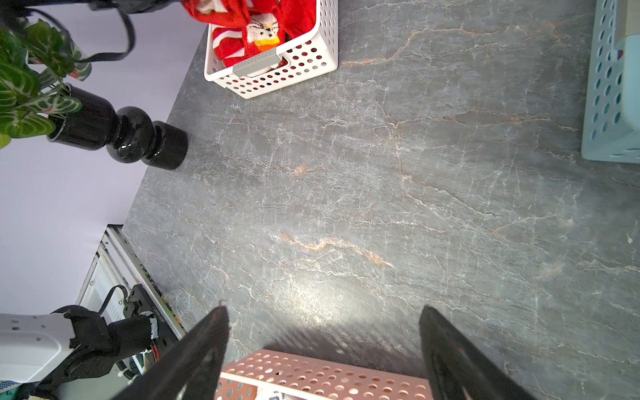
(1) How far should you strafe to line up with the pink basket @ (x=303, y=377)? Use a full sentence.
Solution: The side offset from the fingertips to the pink basket @ (x=303, y=377) works out to 0.8in to the left.
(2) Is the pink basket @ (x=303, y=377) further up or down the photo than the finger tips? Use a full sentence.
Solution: In the photo, the pink basket @ (x=303, y=377) appears further down.
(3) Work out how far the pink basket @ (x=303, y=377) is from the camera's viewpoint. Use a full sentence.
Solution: The pink basket @ (x=303, y=377) has a depth from the camera of 9.7in.
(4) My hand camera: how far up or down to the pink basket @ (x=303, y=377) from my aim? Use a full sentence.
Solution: According to the wrist camera, the pink basket @ (x=303, y=377) sits relative to the claw's center line at 7.4in down.
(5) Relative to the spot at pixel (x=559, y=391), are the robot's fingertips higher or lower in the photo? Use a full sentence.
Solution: The robot's fingertips are higher in the photo.
